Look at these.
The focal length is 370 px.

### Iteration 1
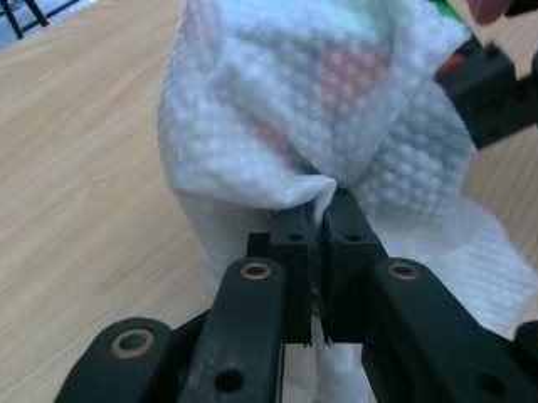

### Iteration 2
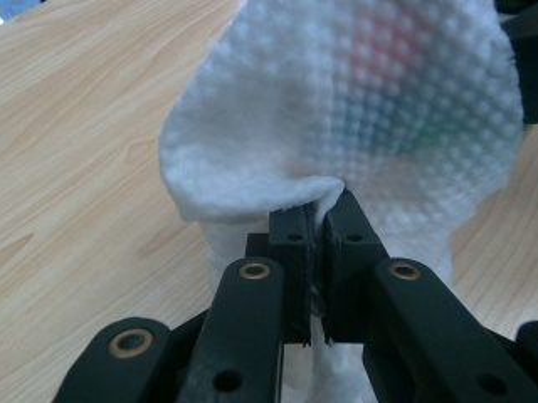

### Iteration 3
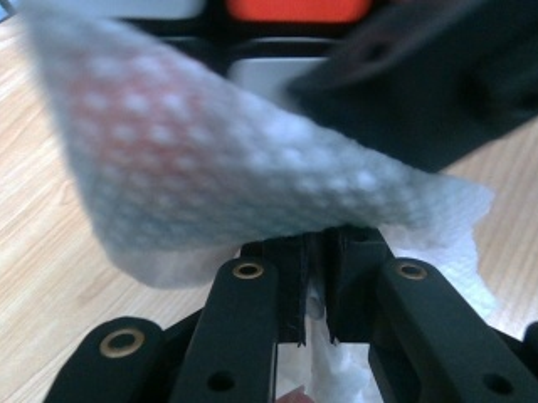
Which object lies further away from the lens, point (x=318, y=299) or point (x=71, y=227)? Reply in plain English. Farther: point (x=71, y=227)
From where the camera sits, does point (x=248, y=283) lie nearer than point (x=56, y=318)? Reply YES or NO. YES.
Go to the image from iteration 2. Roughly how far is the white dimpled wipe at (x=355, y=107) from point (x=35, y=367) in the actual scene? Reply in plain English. Approximately 177 mm.
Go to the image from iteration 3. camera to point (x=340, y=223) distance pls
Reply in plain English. It's 85 mm away.
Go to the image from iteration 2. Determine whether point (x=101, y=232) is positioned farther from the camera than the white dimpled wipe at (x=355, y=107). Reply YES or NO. YES.
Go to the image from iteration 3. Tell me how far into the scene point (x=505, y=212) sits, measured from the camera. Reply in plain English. About 186 mm.
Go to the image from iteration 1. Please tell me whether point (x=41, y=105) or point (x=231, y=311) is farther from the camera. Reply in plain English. Point (x=41, y=105) is further away.
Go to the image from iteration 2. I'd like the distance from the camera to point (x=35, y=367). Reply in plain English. Looks like 165 mm.
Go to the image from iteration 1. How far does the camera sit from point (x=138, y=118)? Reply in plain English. Close to 261 mm.
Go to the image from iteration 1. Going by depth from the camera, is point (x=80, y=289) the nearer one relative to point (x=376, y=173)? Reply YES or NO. NO.
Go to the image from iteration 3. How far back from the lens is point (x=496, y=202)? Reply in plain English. It's roughly 189 mm from the lens.
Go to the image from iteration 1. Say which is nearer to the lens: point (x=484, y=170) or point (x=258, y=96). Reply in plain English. Should be point (x=258, y=96).
